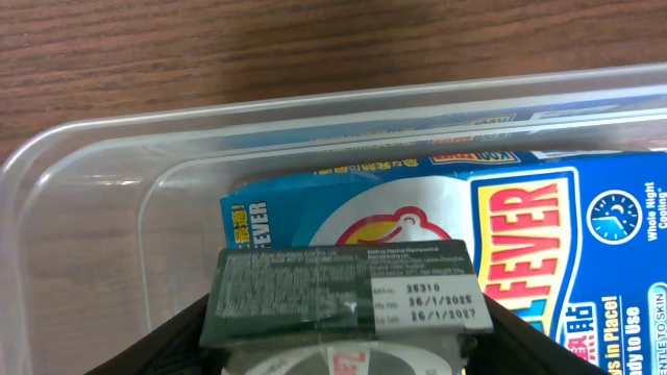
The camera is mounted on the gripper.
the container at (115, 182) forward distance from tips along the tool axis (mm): 69
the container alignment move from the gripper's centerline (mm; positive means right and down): -102, -6
